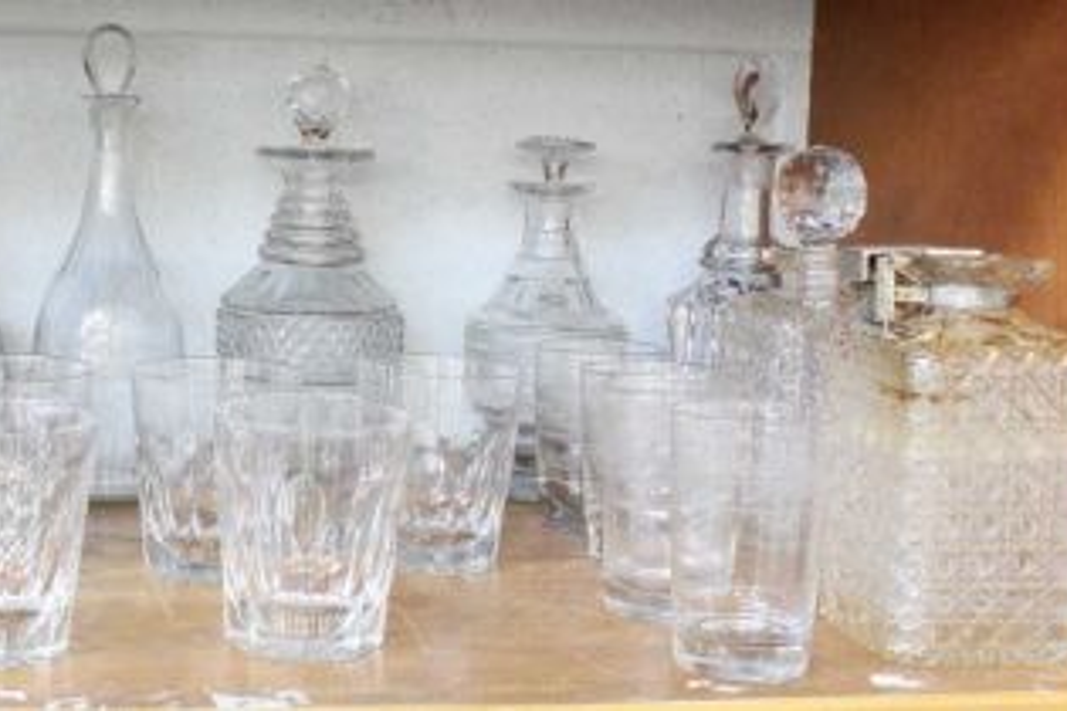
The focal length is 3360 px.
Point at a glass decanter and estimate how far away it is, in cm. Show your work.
Location: (110, 272)
Edges: (110, 25), (113, 496)
Apparent size = sqrt((113 - 110)^2 + (496 - 25)^2) = 471 px
Actual size: about 25.1 cm
Distance = focal length * actual size / apparent size = 3360 * 25.1 / 471 = 179.1 cm
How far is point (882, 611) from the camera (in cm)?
147.5
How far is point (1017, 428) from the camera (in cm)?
146.1
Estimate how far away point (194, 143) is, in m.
1.856
